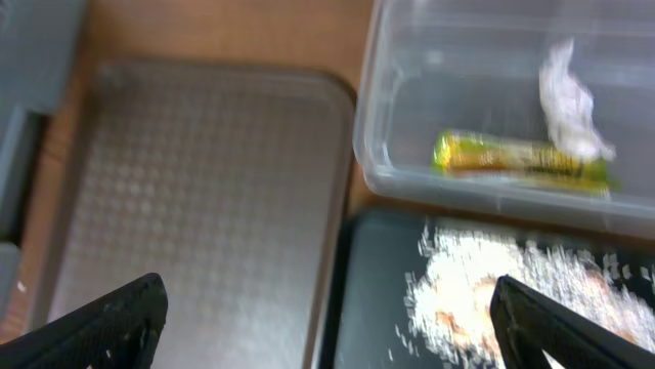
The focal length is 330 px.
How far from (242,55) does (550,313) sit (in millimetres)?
349

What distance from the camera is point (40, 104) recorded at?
363 mm

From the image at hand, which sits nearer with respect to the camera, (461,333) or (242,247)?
(461,333)

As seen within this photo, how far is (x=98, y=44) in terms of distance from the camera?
0.382 meters

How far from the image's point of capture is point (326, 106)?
32.3 centimetres

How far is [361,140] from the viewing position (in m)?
0.211

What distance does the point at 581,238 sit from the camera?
0.271 m

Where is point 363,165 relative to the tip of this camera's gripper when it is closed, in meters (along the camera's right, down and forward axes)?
(0.025, -0.046, 0.115)

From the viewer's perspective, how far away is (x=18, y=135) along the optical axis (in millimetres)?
349

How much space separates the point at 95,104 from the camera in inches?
14.48

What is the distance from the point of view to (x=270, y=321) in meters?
0.307

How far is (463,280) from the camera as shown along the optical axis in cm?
28.2

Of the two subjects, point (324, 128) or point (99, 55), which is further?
point (99, 55)

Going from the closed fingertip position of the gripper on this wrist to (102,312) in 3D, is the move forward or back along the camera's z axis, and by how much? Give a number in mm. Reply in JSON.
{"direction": "back", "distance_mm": 22}

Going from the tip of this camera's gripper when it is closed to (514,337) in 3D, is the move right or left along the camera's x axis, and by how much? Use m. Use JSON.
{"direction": "right", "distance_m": 0.047}

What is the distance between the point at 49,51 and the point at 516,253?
0.518 m

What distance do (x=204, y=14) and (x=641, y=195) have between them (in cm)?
44.6

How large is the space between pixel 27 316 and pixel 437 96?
18.77 inches

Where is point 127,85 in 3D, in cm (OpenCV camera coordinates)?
(-21.8, -10.8, 36.4)

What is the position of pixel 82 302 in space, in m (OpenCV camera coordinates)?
(-0.251, 0.124, 0.341)

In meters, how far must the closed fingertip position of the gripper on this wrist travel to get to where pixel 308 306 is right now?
0.223

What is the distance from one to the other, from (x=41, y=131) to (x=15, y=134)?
29 mm

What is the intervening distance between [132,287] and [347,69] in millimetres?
290

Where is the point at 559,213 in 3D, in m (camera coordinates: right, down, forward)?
(0.197, 0.026, 0.275)
